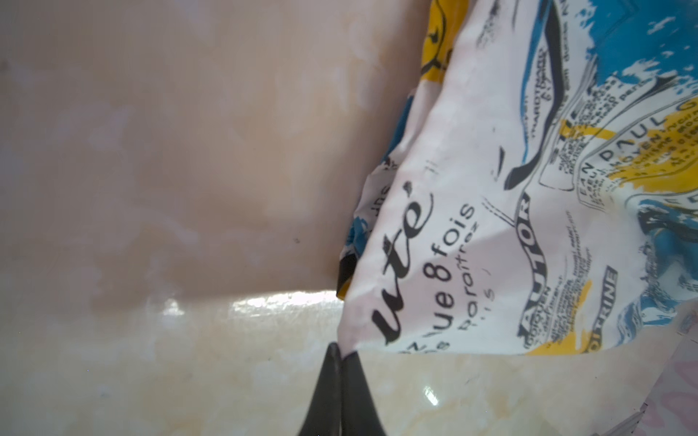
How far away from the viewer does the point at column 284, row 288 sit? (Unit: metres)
approximately 0.110 m
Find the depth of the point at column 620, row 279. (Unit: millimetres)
approximately 164 mm
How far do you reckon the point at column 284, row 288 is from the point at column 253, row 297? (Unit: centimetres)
approximately 1.3 cm
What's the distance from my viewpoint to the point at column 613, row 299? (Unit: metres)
approximately 0.160 m
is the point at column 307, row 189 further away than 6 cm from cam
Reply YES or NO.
YES
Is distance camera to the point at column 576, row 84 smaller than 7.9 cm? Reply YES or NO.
NO
